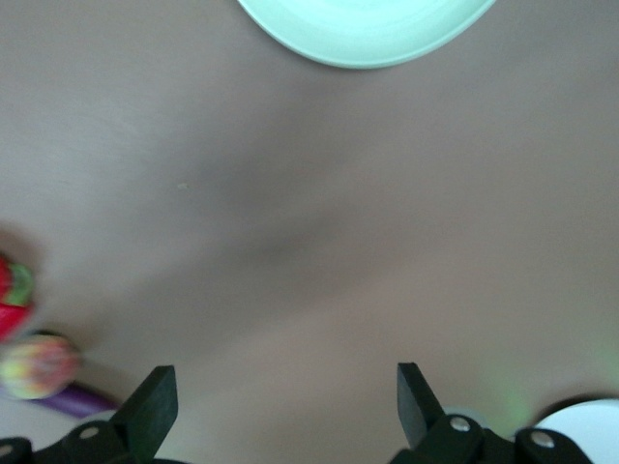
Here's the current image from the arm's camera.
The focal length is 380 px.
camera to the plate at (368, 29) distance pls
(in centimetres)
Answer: 27.8 centimetres
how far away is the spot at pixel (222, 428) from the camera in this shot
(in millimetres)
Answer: 588 millimetres
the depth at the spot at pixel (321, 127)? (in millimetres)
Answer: 329 millimetres
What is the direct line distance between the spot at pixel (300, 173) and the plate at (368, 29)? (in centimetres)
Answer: 13.3 centimetres
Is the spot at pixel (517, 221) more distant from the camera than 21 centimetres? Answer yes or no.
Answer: Yes
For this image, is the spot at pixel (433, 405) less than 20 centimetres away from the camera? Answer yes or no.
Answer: Yes
